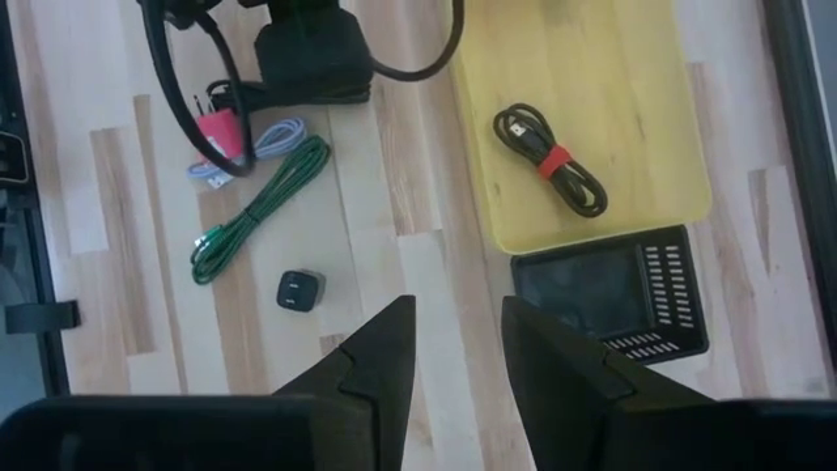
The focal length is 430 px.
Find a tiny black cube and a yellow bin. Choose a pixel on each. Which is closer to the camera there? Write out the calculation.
Tiny black cube: at (297, 296), depth ≈ 35.4 cm
Yellow bin: at (580, 58), depth ≈ 41.3 cm
Comparison: 35.4 < 41.3
Closer: tiny black cube
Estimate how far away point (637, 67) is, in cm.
41.2
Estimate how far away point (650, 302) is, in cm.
40.6
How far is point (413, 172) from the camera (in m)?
0.404
